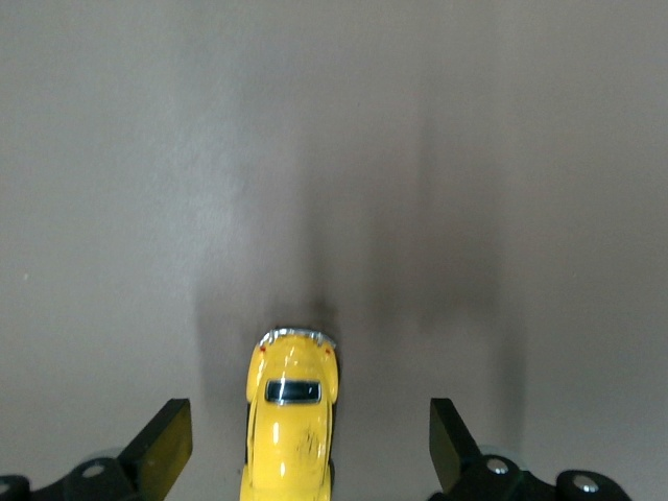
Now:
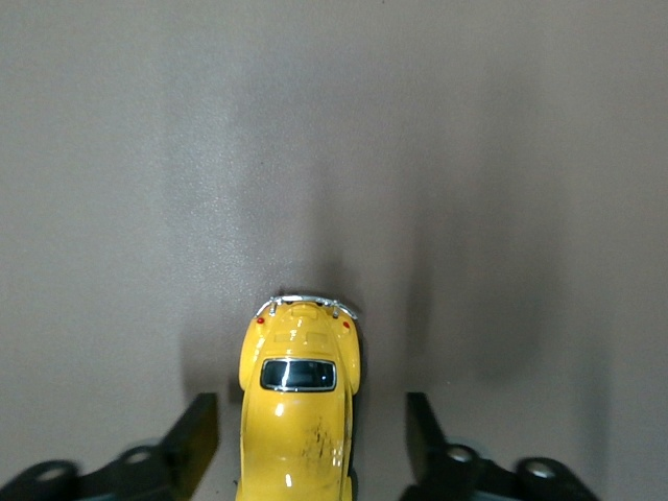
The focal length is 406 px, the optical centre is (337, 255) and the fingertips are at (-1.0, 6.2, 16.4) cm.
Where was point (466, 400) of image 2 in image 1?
[418, 400]
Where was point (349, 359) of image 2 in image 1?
[330, 377]
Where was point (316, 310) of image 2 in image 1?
[305, 340]
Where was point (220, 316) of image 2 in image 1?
[228, 343]
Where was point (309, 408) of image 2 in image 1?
[301, 415]
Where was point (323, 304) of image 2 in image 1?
[310, 335]
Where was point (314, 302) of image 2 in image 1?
[303, 334]
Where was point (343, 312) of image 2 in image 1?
[326, 341]
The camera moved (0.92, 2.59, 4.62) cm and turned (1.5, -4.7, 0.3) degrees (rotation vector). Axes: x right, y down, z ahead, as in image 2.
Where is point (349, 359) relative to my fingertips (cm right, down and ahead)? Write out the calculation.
In image 1: (330, 377)
Lens distortion: small
With the camera's turn undone = (330, 377) rotated by (-1.5, 4.7, -0.3) degrees = (364, 389)
Disparity in y = 389 − 359 = 30 px
Pixels from centre = 389 − 255 = 134 px
Depth = (focal length × move down − pixels from centre × move ahead) / disparity = (406 × 2.59 − 134 × 4.62) / 30 = (1051.54 − 619.08) / 30 = 432.46 / 30 = 14.4 cm
Right of the camera = (x − centre x) × depth / focal length = (349 − 337) × 14.4 / 406 = 0.4 cm
Down from the camera = (y − centre y) × depth / focal length = (359 − 255) × 14.4 / 406 = 3.7 cm
Offset = (right, down, depth) − fingertips = (0.4, 3.7, 14.4) − (-1.0, 6.2, 16.4) = (1.4, -2.5, -2.0) cm
Would the fingertips close on that exact spot? no
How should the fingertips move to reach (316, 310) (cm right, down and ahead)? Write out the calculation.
In image 1: (305, 340)
Lens distortion: small
With the camera's turn undone = (305, 340) rotated by (-1.5, 4.7, -0.3) degrees = (339, 351)
Disparity in y = 351 − 310 = 41 px
Pixels from centre = 351 − 255 = 96 px
Depth = (focal length × move down − pixels from centre × move ahead) / disparity = (406 × 2.59 − 96 × 4.62) / 41 = (1051.54 − 443.52) / 41 = 608.02 / 41 = 14.8 cm
Right of the camera = (x − centre x) × depth / focal length = (316 − 337) × 14.8 / 406 = -0.8 cm
Down from the camera = (y − centre y) × depth / focal length = (310 − 255) × 14.8 / 406 = 2.0 cm
Offset = (right, down, depth) − fingertips = (-0.8, 2.0, 14.8) − (-1.0, 6.2, 16.4) = (0.2, -4.2, -1.6) cm
Would the fingertips close on that exact spot? no
